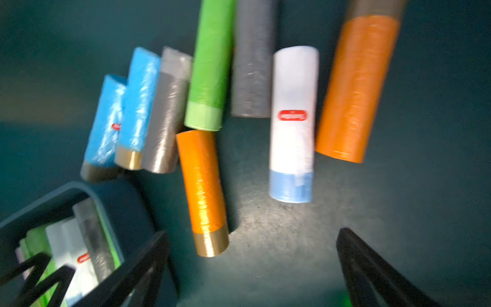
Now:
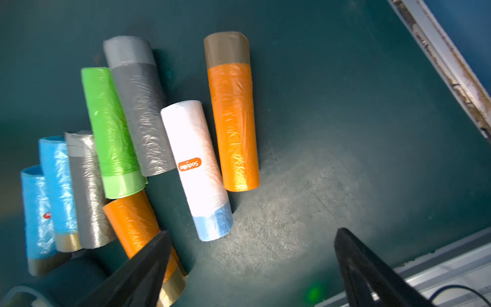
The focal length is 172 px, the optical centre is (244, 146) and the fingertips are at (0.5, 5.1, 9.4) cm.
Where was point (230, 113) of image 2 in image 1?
[365, 71]
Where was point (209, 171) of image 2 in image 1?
[310, 129]
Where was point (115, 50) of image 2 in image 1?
out of view
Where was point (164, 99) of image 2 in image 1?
[276, 43]
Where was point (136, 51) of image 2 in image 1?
out of view
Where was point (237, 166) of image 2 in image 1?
[352, 132]
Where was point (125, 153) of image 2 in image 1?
[219, 86]
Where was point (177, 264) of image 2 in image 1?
[225, 219]
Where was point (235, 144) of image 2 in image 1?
[358, 107]
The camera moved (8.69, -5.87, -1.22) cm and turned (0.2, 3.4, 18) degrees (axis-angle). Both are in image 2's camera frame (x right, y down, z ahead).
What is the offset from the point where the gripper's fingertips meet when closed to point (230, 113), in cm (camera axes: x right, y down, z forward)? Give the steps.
Same point in image 1: (365, 71)
Lens distortion: small
Without the rotation = (365, 71) rotated by (-0.2, -3.4, -18) degrees = (323, 43)
Shift in x = 323 - 230 = 93 px
Pixels from centre = 323 - 244 = 79 px
Depth = (focal length * move right - pixels from centre * move ahead) / shift = (172 * 8.69 - 79 * (-1.22)) / 93 = (1494.68 - (-96.38)) / 93 = 1591.06 / 93 = 17.1 cm
Right of the camera ≈ -1.4 cm
Down from the camera ≈ -3.1 cm
Offset = (right, down, depth) - fingertips = (-1.4, -3.1, 17.1) - (0.5, 5.1, 9.4) = (-1.9, -8.2, 7.7) cm
Between the fingers? no
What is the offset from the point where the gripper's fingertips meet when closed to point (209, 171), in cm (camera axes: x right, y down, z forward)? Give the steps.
Same point in image 1: (310, 129)
Lens distortion: small
Without the rotation = (310, 129) rotated by (-0.2, -3.4, -18) degrees = (291, 112)
Shift in x = 291 - 209 = 82 px
Pixels from centre = 291 - 244 = 47 px
Depth = (focal length * move right - pixels from centre * move ahead) / shift = (172 * 8.69 - 47 * (-1.22)) / 82 = (1494.68 - (-57.34)) / 82 = 1552.02 / 82 = 18.9 cm
Right of the camera ≈ -3.9 cm
Down from the camera ≈ 2.5 cm
Offset = (right, down, depth) - fingertips = (-3.9, 2.5, 18.9) - (0.5, 5.1, 9.4) = (-4.4, -2.6, 9.5) cm
Between the fingers? no
